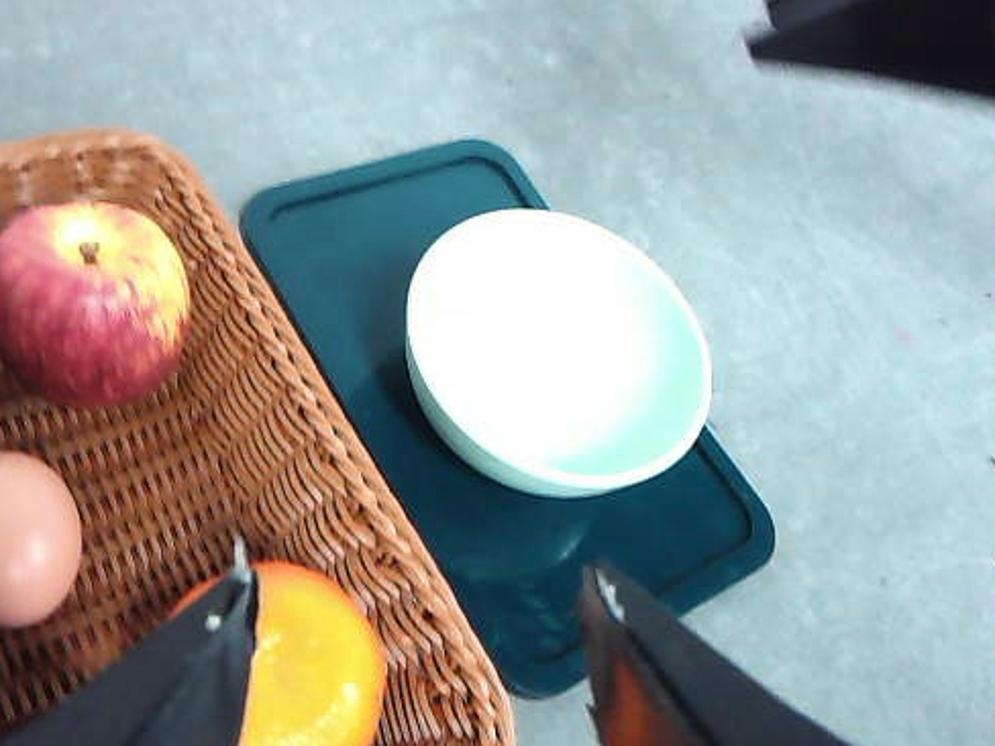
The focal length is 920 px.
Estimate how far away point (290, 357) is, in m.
0.35
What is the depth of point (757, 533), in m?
0.44
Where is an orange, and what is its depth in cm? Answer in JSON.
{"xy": [315, 698], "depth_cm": 28.4}
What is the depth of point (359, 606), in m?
0.33
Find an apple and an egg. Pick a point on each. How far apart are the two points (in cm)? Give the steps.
Apple: pixel (88, 296), depth ≈ 32.2 cm
Egg: pixel (11, 526), depth ≈ 30.1 cm
Difference across the image ≈ 7.8 cm
Depth difference = 32.2 - 30.1 = 2.1 cm
Total distance = √(difference across the image² + depth difference²) = √(7.8² + 2.1²) = 8.1 cm
